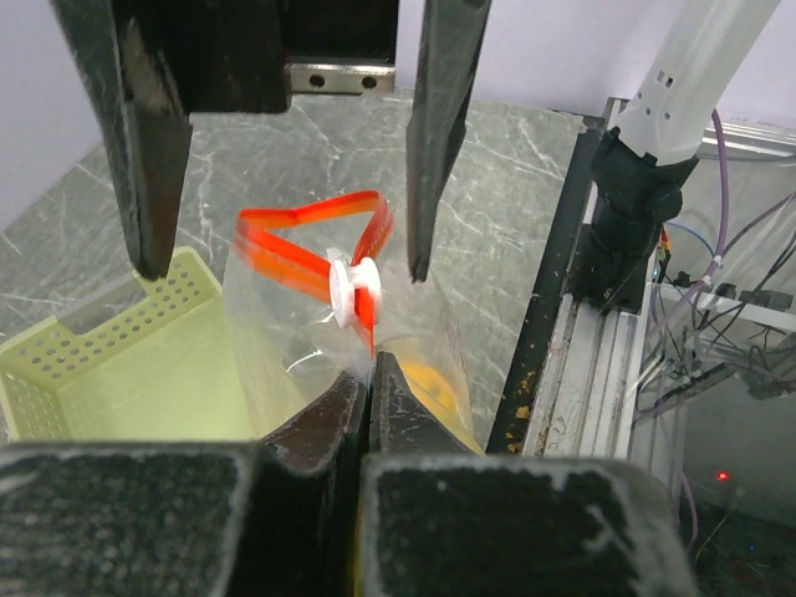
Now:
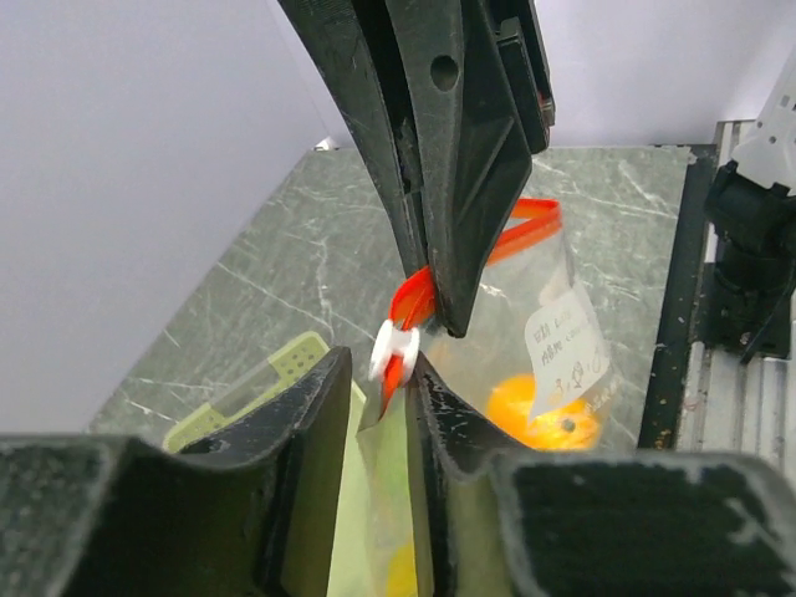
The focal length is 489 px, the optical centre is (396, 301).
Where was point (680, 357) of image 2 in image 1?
[552, 307]
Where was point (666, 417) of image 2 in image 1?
[533, 360]
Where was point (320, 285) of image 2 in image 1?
[201, 203]
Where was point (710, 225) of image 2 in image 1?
[593, 186]
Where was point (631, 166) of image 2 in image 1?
[529, 125]
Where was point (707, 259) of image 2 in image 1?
[585, 220]
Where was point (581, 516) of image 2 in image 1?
on the gripper
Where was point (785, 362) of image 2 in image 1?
[636, 317]
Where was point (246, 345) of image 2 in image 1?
[108, 259]
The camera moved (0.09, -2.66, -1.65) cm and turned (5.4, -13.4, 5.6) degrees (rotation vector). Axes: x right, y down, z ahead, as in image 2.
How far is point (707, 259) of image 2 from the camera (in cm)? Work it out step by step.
Same point in image 1: (585, 220)
Lens distortion: small
Corrected for the turn = (585, 220) rotated by (-5.4, 13.4, -5.6) degrees = (720, 234)
Disparity in y = 234 − 259 = -25 px
Pixels from centre = 234 − 301 = -67 px
Depth = (focal length × move down − pixels from centre × move ahead) / disparity = (489 × (-2.66) − (-67) × (-1.65)) / (-25) = (-1300.74 − 110.55) / (-25) = -1411.29 / (-25) = 56.5 cm
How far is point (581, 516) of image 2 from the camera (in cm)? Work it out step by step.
Same point in image 1: it moves with the camera, so can't triangulate
Depth by eye ≈ 3.1 cm
